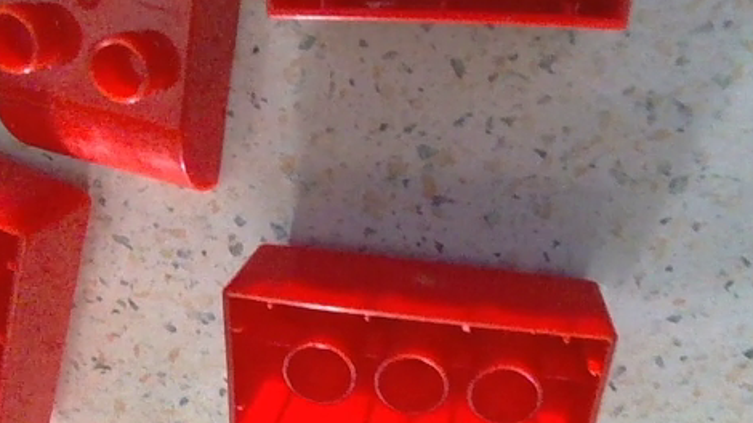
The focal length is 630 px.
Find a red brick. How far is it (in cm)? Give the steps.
Location: (418, 361)
Edge pixels: (227, 335), (604, 384)
Apparent size = sqrt((604 - 227)^2 + (384 - 335)^2) = 380 px
Physical size: about 6.5 cm
Distance from the camera = focal length * physical size / apparent size = 630 * 6.5 / 380 = 10.8 cm
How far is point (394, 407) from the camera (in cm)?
11.2
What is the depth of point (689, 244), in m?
0.116
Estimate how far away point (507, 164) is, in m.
0.113
